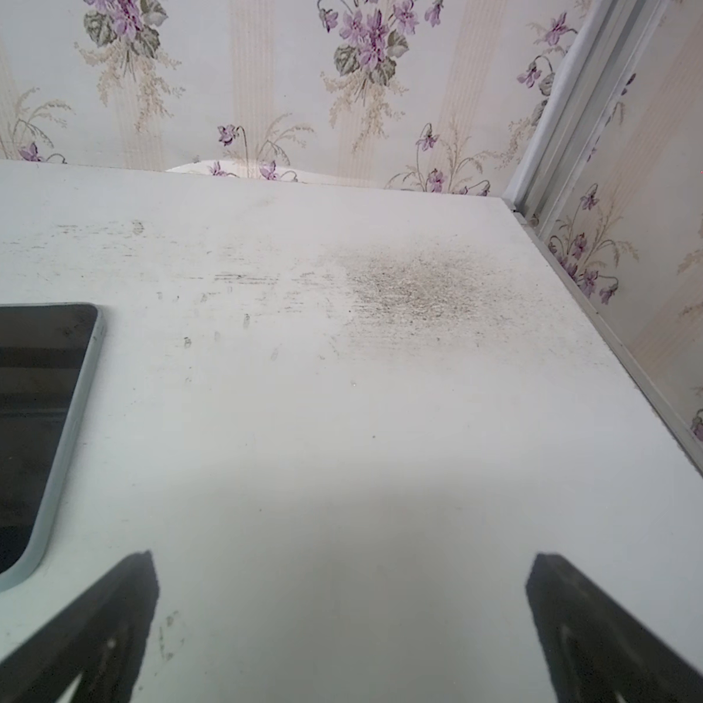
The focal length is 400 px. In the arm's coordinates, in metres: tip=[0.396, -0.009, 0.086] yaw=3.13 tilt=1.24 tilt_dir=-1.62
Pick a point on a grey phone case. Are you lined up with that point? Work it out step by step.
Grey phone case: pixel (1, 582)
Where the gripper would land if lowered vertically: (312, 645)
Offset right in the picture ≈ -0.117 m
Offset up in the picture ≈ 0.016 m
Picture right, in the arm's axes = (cos(yaw), sin(yaw)) = (cos(3.13), sin(3.13)) = (-1.000, 0.012)
Picture up, in the arm's axes = (-sin(yaw), cos(yaw)) = (-0.012, -1.000)
Move = offset right × picture right + offset up × picture up = -0.117 × (-1.000, 0.012) + 0.016 × (-0.012, -1.000) = (0.117, -0.017) m
New position = tip + move = (0.396, -0.009) + (0.117, -0.017) = (0.513, -0.026) m
Distance to move = √(0.117² + (-0.017)²) = 0.118 m
Lined up (within 0.02 m)? 0.118 ≥ 0.02, so no
